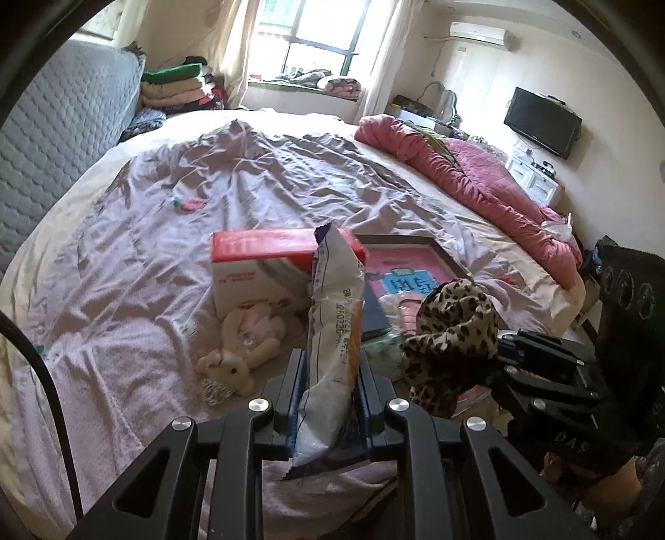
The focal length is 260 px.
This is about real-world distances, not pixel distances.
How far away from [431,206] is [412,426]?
75.2 centimetres

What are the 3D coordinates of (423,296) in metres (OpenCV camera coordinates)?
(0.122, 0.008, 0.320)

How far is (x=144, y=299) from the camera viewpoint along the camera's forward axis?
10.26 inches

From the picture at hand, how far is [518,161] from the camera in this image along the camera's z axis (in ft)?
5.209

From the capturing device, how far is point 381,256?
1.416ft

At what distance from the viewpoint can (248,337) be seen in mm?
244

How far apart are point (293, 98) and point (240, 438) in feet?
10.464

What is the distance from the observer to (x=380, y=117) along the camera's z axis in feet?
3.514

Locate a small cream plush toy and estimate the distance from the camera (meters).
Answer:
[245,343], 0.239 meters

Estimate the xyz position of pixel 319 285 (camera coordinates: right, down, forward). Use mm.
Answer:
(-4, -2, 107)

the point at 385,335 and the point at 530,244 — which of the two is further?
the point at 530,244

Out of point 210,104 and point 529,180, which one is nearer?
point 210,104

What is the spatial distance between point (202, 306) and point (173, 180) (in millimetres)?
400

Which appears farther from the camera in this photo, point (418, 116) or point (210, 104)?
point (418, 116)

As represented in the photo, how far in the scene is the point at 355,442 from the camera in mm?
90

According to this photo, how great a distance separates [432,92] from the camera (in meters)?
2.538

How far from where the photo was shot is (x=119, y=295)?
24.8 cm

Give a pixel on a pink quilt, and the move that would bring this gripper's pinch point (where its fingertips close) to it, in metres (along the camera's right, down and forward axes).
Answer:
(470, 183), offset (0.584, -0.482, 0.750)

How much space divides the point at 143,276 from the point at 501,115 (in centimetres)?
313.0
